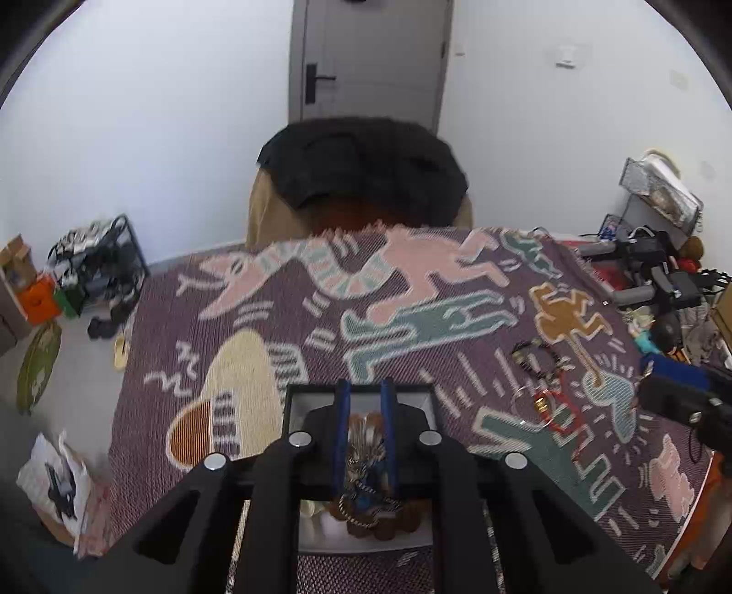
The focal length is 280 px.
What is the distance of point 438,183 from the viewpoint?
577 mm

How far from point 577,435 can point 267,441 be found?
313 millimetres

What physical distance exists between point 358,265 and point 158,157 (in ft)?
4.95

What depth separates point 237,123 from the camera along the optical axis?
1110mm

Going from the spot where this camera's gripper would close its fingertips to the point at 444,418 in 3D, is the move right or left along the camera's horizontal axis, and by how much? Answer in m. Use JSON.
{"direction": "right", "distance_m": 0.071}

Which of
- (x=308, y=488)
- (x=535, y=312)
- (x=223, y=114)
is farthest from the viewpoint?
(x=223, y=114)

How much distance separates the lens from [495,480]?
0.06 m

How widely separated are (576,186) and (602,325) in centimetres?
75.2

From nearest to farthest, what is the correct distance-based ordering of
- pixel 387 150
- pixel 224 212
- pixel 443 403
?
pixel 443 403 → pixel 387 150 → pixel 224 212

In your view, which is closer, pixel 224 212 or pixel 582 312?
pixel 582 312

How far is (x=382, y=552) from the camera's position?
0.15m

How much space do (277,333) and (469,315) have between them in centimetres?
23.0

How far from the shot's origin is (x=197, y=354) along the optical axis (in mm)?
263

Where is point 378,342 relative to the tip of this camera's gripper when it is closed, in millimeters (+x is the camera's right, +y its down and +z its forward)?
(13, -3, 167)

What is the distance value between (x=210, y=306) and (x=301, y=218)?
0.28 m

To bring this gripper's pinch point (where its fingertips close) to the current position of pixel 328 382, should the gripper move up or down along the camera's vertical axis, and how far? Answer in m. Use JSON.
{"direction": "down", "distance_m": 0.031}

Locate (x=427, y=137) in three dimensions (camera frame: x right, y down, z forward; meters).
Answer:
(0.150, -0.430, 0.582)

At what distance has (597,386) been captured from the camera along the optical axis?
0.26 meters

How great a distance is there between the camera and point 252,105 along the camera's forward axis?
107.2 cm

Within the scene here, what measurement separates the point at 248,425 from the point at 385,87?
169.8 centimetres

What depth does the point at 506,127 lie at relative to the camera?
0.97 meters

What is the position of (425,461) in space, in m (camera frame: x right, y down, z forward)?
(0.017, 0.043, 0.071)

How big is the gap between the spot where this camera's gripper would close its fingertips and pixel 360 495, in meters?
0.10

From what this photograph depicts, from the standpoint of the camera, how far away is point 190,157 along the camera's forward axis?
3.703 ft

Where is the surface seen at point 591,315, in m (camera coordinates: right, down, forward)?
(0.376, 0.004, 0.360)

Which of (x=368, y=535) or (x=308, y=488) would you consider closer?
(x=308, y=488)

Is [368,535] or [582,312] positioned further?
[582,312]
